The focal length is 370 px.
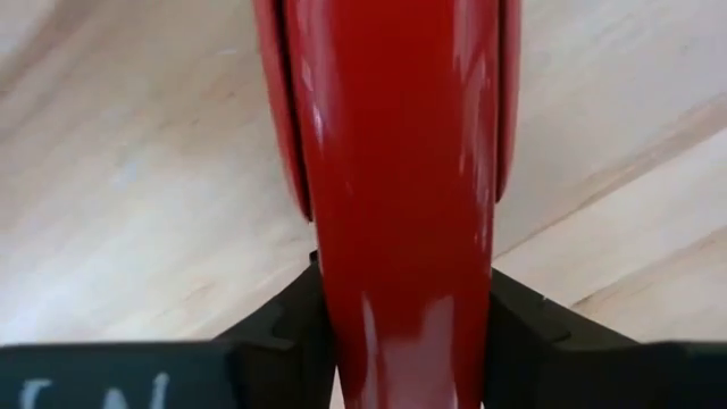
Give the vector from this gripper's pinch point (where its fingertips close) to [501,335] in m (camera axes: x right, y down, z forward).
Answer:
(0.017, 0.007, -0.035)

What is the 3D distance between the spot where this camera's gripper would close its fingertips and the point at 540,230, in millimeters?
59

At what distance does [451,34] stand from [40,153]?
0.11 meters

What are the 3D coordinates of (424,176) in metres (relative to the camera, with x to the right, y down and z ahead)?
(0.009, -0.005, 0.060)

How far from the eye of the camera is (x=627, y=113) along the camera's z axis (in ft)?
0.37

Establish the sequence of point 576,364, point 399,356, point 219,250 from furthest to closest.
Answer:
point 219,250 > point 399,356 > point 576,364

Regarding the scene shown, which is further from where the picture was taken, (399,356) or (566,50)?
(566,50)

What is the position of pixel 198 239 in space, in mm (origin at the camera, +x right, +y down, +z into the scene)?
(-55, 10, 119)

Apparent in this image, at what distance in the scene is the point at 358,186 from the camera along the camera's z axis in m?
0.06

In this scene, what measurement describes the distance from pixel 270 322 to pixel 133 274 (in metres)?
0.09

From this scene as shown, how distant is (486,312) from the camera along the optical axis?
7.5 cm

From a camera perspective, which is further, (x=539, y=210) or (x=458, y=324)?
(x=539, y=210)

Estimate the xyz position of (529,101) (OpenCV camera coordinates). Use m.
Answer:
(0.048, -0.031, 0.107)

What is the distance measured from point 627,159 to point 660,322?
0.10 m

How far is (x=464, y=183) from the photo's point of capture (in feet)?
0.20

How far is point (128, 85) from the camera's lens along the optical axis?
0.09 m

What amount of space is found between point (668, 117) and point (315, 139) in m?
0.12

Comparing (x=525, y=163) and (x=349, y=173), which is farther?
(x=525, y=163)

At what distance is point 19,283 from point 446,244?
141mm

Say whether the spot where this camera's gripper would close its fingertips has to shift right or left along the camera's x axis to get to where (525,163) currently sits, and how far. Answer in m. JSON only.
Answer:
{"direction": "right", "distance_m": 0.041}

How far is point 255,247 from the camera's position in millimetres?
123

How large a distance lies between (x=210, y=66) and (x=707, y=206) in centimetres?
17.6

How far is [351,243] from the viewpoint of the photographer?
2.57 inches

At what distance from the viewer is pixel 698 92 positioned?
11.2cm

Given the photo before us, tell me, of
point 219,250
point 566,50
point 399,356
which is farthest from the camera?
point 219,250

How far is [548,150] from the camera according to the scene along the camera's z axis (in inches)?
4.59

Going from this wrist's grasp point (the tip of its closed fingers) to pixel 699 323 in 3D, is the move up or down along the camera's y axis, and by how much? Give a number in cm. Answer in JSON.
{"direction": "down", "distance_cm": 3.7}
